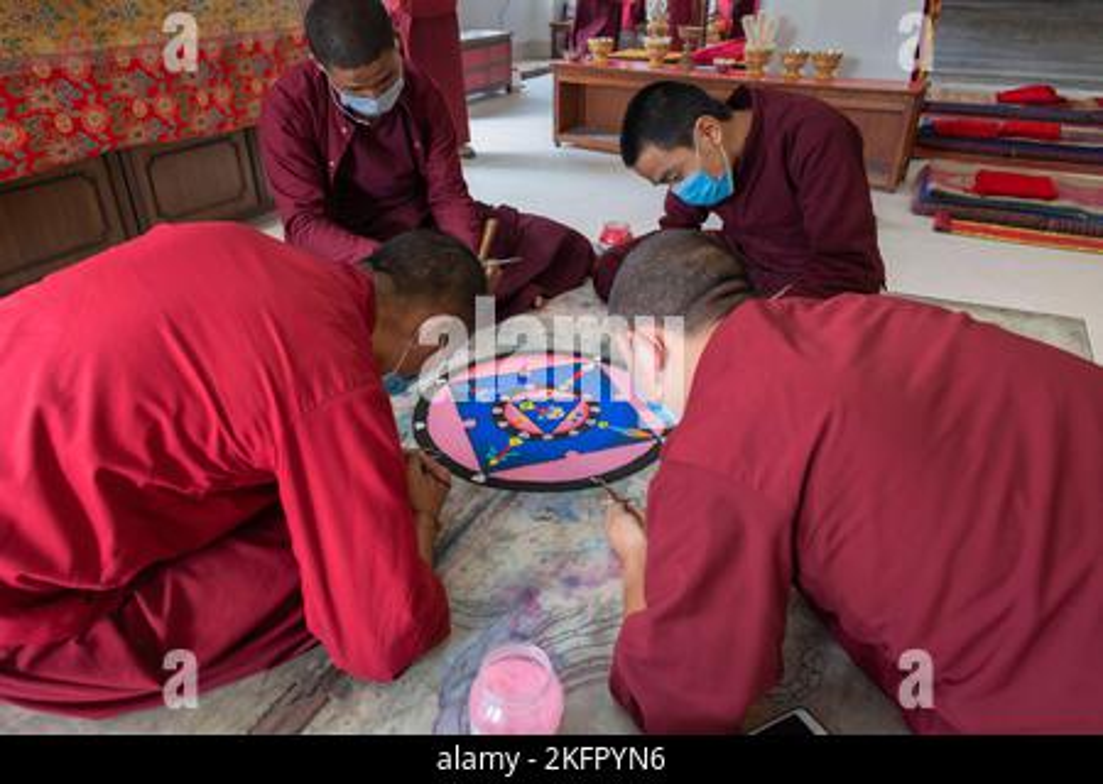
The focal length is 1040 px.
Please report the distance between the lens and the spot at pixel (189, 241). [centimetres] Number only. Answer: 161
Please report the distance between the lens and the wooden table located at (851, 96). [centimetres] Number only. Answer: 411
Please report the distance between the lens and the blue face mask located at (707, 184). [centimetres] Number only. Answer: 243
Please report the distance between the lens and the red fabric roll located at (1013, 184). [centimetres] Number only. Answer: 380
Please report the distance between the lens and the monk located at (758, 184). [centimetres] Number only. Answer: 246
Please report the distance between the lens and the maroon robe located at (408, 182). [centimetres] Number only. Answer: 275
